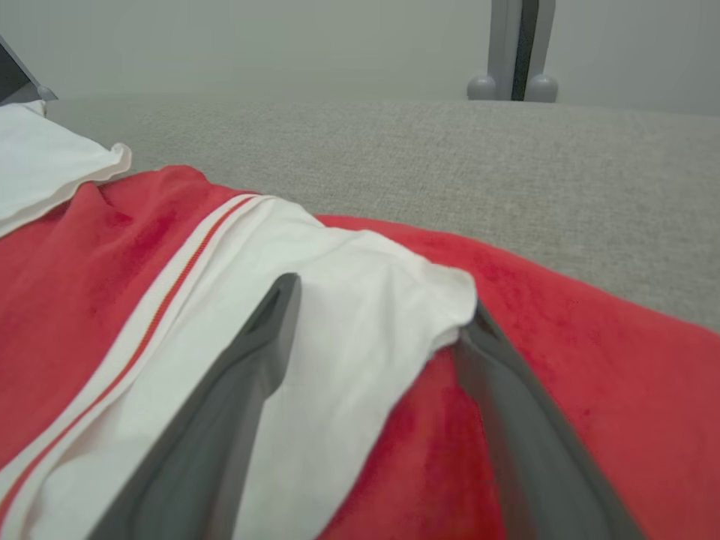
- What's the z-distance of the point at (551, 441) from the camera? Tell me briefly.
- I'd estimate 6.1 cm.
- Determine the distance from the point at (233, 115) to the point at (551, 441). Tell me briefly.
- Around 29.7 cm, point to point.
- Is the distance from the camera to the point at (10, 463) greater than the distance to the point at (653, 234)? Reply YES or NO.
- NO.
- Okay, the point at (157, 342) versus the point at (148, 162): which one's closer to the camera? Tell me briefly.
- The point at (157, 342) is in front.
- closer one? the point at (208, 49) / the point at (233, 115)
Tell me briefly.
- the point at (233, 115)
- Find the real distance, not the image one, between the point at (157, 342) and the point at (148, 162). Tell me briefly.
- Straight line: 17.1 cm.
